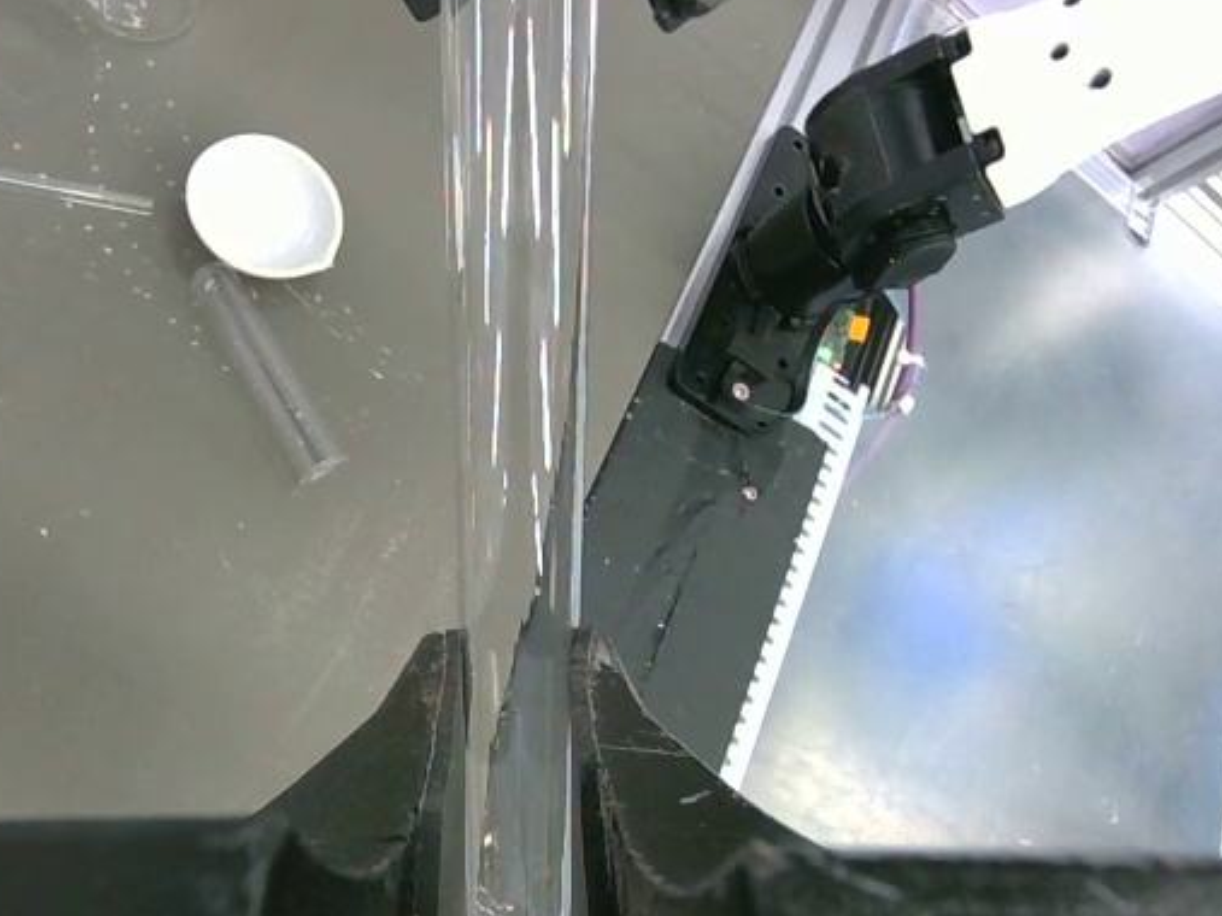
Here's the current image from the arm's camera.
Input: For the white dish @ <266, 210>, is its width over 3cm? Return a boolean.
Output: True
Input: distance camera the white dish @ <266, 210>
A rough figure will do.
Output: 40cm
